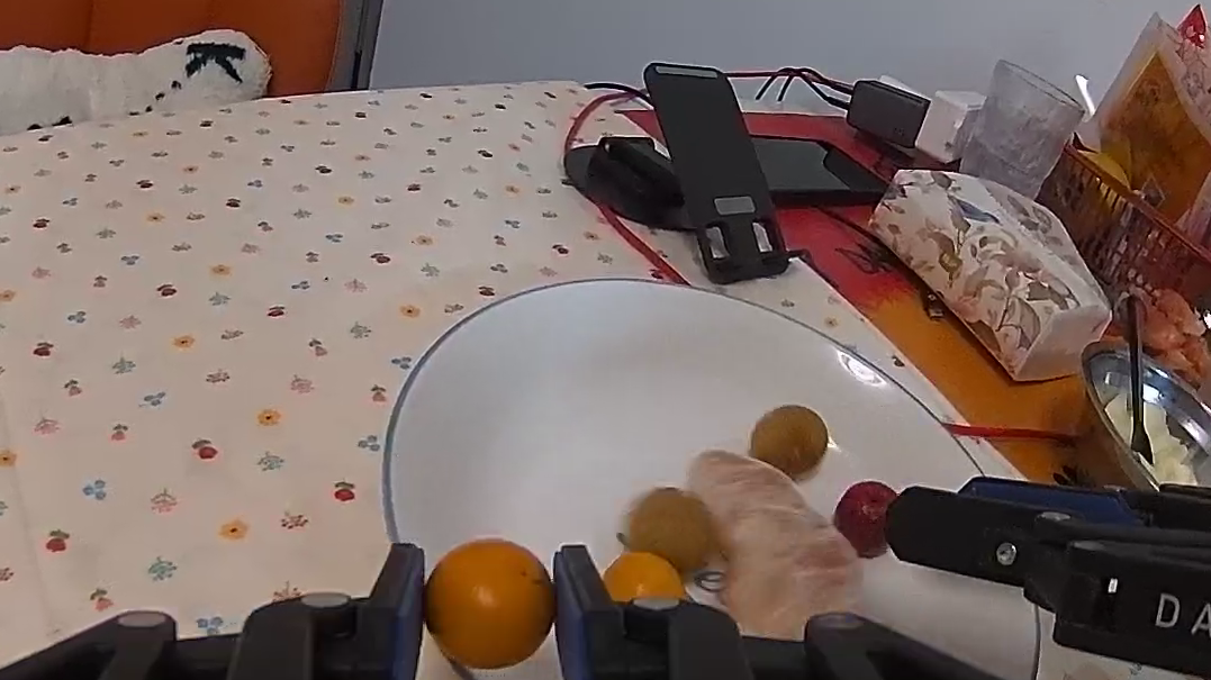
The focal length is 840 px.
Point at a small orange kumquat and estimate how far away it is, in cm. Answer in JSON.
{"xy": [495, 589], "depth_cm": 13.8}
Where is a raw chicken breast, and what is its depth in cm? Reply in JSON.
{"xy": [775, 542], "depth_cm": 22.4}
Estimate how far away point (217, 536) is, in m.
0.227
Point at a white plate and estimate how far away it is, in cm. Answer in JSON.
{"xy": [594, 344], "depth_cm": 28.7}
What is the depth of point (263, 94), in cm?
61.2
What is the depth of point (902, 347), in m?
0.394
